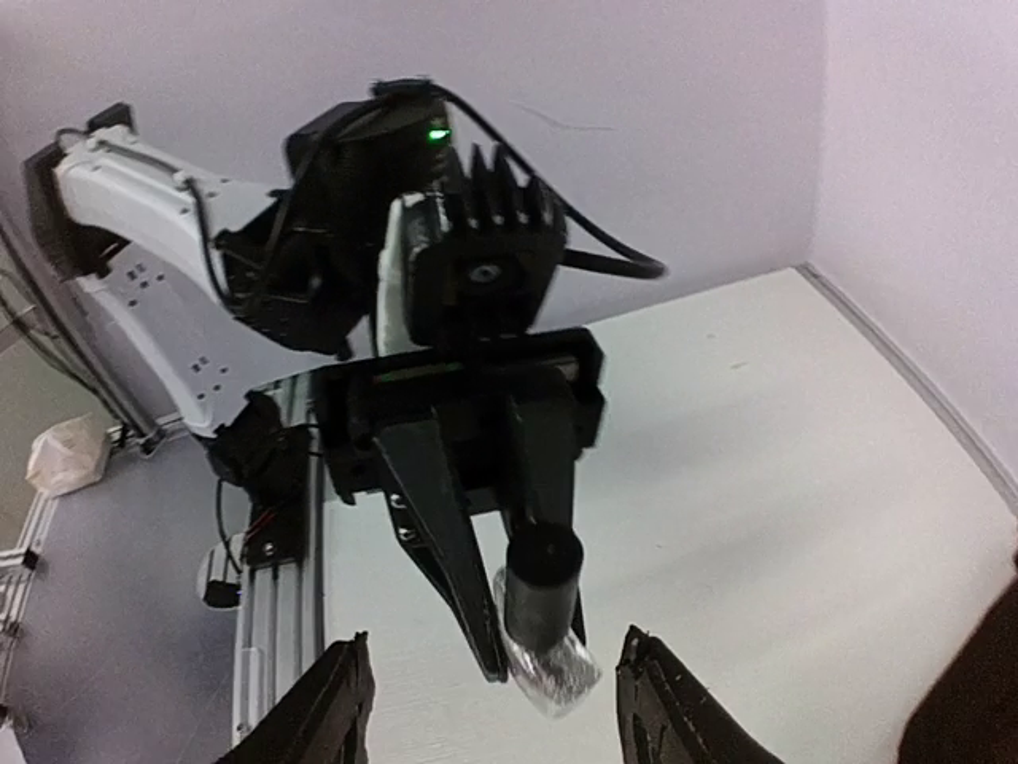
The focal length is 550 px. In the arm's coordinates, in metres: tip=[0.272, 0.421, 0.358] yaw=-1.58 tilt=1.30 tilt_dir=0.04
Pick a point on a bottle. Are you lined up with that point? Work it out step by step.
Bottle: pixel (555, 670)
Where the gripper would land if it went straight down: (534, 703)
Error right in the picture ≈ 0.006 m
Error up in the picture ≈ 0.006 m
Picture right, in the arm's axes = (cos(yaw), sin(yaw)) = (cos(-1.58), sin(-1.58)) = (-0.009, -1.000)
Picture up, in the arm's axes = (-sin(yaw), cos(yaw)) = (1.000, -0.009)
Move = error right × picture right + error up × picture up = 0.006 × (-0.009, -1.000) + 0.006 × (1.000, -0.009) = (0.006, -0.006) m
Target = tip + move = (0.272, 0.421) + (0.006, -0.006) = (0.278, 0.415) m
Length of the move = √(0.006² + (-0.006)²) = 0.008 m
Lined up (within 0.02 m)? 0.008 < 0.02, so yes
